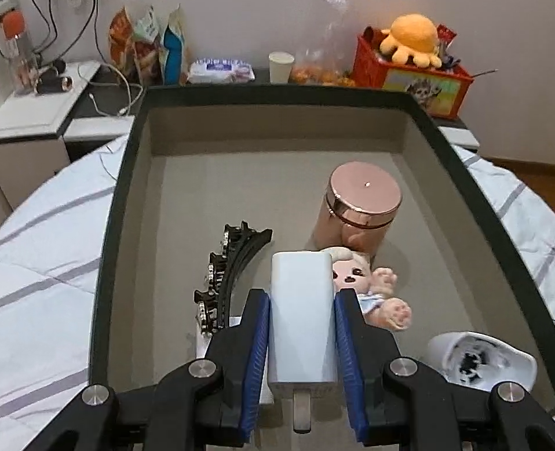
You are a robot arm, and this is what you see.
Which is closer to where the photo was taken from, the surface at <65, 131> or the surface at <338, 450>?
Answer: the surface at <338, 450>
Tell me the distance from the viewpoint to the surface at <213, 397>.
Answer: approximately 7.5 centimetres
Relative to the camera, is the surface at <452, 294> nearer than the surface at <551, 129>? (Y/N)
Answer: Y
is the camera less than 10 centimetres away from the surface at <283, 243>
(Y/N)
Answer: N
